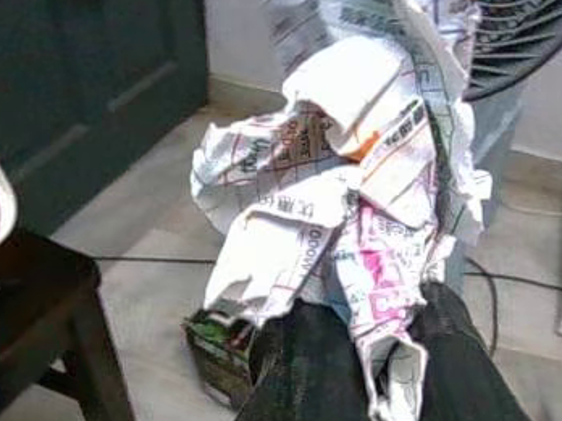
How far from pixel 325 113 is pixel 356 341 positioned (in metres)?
0.031

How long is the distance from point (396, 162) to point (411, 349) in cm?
2.9

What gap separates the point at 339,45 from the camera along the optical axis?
9.5 centimetres

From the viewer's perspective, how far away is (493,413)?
6.4 centimetres

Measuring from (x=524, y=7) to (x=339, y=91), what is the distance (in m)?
0.479

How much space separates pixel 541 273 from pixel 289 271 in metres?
1.181

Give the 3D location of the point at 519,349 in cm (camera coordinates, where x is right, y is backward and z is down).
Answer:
(38.2, -102.1, 22.3)

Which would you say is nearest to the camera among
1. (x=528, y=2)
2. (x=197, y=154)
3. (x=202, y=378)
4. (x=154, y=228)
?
(x=197, y=154)

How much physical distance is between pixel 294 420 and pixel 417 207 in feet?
0.121

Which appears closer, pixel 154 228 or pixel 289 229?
pixel 289 229

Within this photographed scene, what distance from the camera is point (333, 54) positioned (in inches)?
3.67

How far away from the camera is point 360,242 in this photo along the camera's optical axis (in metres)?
0.083

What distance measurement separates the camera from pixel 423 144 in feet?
0.300

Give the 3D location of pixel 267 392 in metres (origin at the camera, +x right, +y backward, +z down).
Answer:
(-0.001, -0.068, 0.019)

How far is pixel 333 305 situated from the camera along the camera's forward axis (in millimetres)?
81

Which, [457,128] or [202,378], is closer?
[457,128]

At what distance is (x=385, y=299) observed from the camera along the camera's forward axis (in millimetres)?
78

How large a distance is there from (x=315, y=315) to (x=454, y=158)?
3.5 centimetres

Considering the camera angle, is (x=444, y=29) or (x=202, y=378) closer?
(x=444, y=29)

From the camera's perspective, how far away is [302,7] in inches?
4.26

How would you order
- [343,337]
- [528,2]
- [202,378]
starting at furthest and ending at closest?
1. [202,378]
2. [528,2]
3. [343,337]

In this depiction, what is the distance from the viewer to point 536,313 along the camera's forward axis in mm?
1081

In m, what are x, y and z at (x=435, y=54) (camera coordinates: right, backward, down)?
(0.021, -0.090, -0.021)
